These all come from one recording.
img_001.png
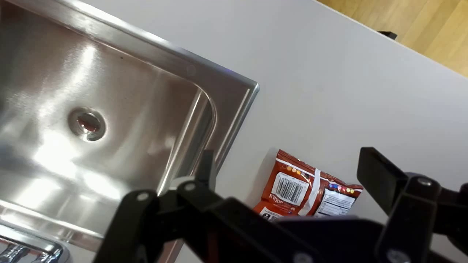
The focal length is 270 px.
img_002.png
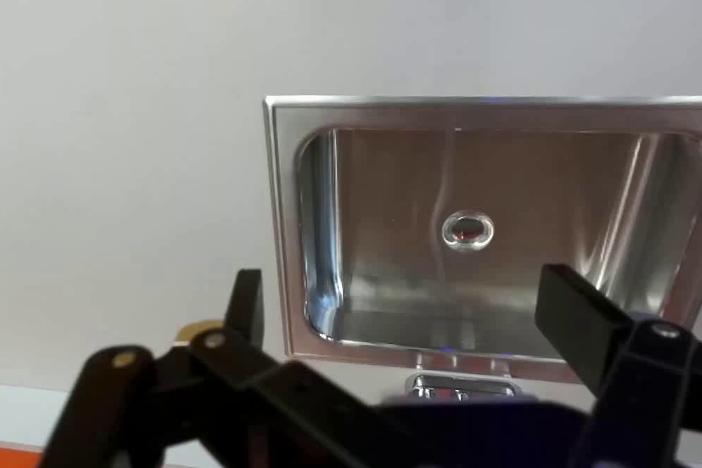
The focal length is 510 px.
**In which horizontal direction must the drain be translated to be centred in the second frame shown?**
left

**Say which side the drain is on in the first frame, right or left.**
left

